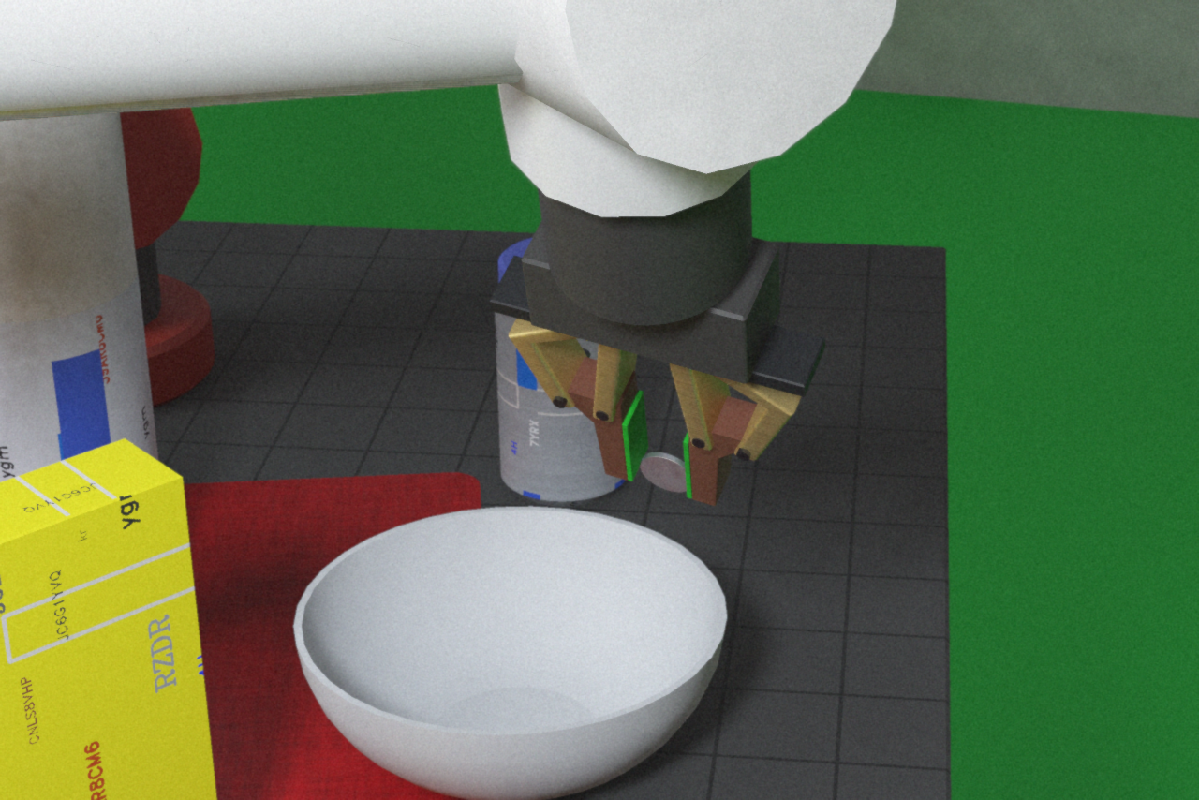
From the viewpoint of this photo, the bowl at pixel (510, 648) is 991mm away.
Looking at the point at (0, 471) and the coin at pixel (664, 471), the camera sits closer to the coin at pixel (664, 471).
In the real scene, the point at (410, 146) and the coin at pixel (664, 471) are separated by 3472mm, point to point.
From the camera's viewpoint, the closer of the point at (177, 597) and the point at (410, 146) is the point at (177, 597).
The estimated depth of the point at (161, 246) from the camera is 1418mm.
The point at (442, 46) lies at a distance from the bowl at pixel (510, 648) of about 475mm.
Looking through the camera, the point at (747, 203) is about 667mm away.
